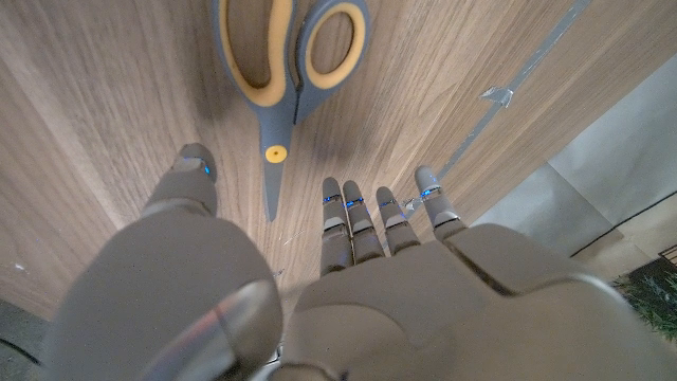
Question: What depth does the camera see the spot at (60, 232) at?
Options: 187 mm | 112 mm
Answer: 187 mm

Question: Where along the depth axis is the spot at (562, 165), counting from the camera?
Options: 913 mm | 428 mm | 201 mm | 1945 mm
Answer: 428 mm

Question: Taking depth into account, what's the distance between the scissors at (287, 74) and the spot at (168, 26)?
Options: 61 mm | 15 mm | 30 mm
Answer: 61 mm

Question: Estimate how far from the lens the spot at (298, 14) is.
Options: 86 mm | 131 mm
Answer: 131 mm

Question: How far back from the lens is the scissors at (287, 74)?
Options: 84 mm | 143 mm
Answer: 143 mm

